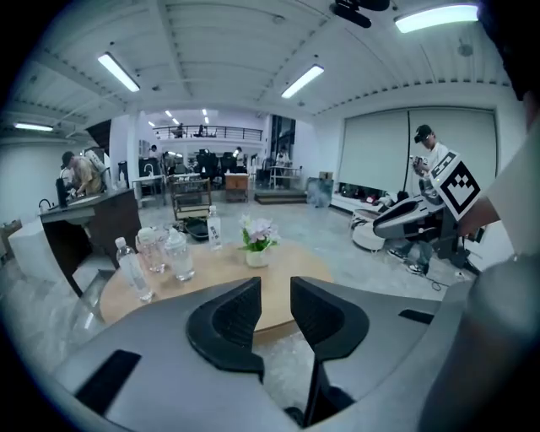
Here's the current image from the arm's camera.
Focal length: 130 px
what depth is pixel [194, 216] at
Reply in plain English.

From where the picture was taken, pixel [194, 216] is about 2.07m away.

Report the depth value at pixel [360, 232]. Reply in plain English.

The photo places pixel [360, 232] at a depth of 1.52m.

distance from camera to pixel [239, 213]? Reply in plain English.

The z-distance from the camera to pixel [239, 213] is 2.50m.

